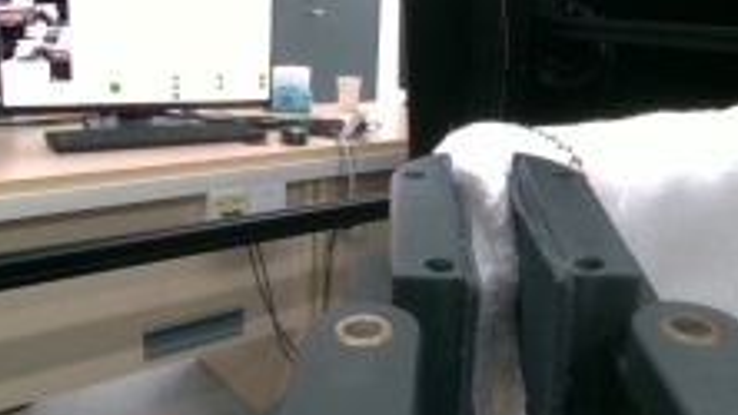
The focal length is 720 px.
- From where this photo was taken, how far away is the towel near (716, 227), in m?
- 0.154m.
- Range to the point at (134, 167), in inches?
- 52.7in.
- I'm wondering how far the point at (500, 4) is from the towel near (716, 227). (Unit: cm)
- 120.3cm.
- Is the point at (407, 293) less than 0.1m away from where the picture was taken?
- Yes.
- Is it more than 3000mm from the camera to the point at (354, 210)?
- No.
